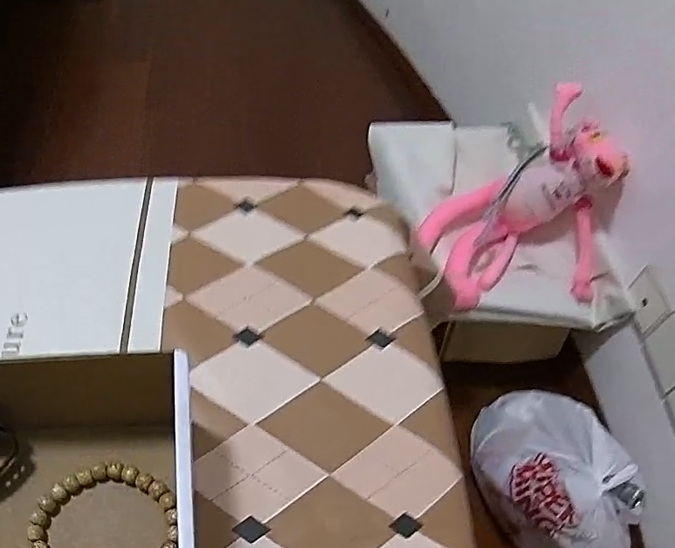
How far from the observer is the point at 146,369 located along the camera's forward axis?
0.237m

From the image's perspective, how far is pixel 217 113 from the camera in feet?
4.322

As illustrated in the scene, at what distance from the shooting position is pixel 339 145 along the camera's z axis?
1.305 metres

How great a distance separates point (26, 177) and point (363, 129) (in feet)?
2.706

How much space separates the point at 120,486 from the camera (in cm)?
24.8

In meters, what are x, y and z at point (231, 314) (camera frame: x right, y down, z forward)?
(-0.067, 0.025, 0.338)

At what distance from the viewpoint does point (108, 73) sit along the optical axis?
1417 millimetres

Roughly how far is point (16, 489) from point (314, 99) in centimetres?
135.0

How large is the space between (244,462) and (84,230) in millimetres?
216

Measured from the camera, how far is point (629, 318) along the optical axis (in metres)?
0.755

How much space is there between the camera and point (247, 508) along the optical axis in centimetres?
25.7

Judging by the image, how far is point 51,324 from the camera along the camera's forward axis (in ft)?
1.015

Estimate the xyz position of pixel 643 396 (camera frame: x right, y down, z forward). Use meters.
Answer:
(0.472, 0.153, 0.714)

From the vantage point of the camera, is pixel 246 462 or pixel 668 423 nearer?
pixel 246 462

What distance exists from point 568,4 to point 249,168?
75.7 centimetres

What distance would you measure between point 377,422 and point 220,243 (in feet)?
0.551

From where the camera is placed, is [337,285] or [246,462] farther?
[337,285]

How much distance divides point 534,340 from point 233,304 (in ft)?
1.989

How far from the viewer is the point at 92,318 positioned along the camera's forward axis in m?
0.318

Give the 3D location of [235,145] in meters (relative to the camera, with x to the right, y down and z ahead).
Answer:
(-0.228, -0.310, 1.233)

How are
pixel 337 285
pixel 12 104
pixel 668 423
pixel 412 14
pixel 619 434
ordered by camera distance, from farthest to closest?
pixel 412 14
pixel 12 104
pixel 619 434
pixel 668 423
pixel 337 285

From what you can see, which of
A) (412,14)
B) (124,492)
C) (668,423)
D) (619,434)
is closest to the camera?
(124,492)
